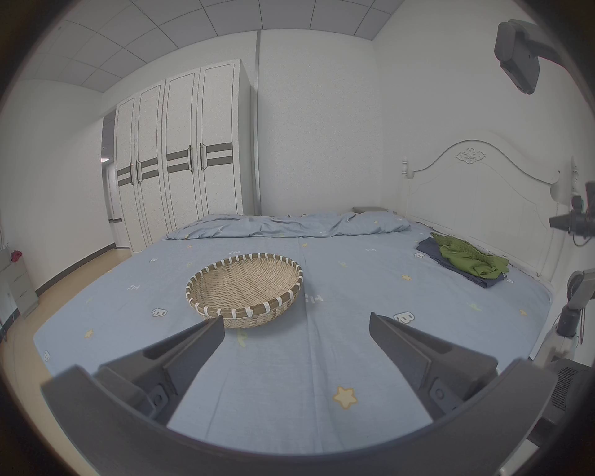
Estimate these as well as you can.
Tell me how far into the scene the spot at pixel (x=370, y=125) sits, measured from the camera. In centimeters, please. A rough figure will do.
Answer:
About 163 cm from the camera.
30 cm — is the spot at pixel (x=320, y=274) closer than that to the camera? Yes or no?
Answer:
No
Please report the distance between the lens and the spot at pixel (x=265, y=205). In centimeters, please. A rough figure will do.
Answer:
Depth: 188 cm.
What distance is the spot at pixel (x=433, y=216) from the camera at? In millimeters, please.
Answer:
1025 mm or so.
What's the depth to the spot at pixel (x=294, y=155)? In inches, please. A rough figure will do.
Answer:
Roughly 68 in from the viewpoint.
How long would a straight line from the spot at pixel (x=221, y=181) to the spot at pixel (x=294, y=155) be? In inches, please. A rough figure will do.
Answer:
approx 35 in
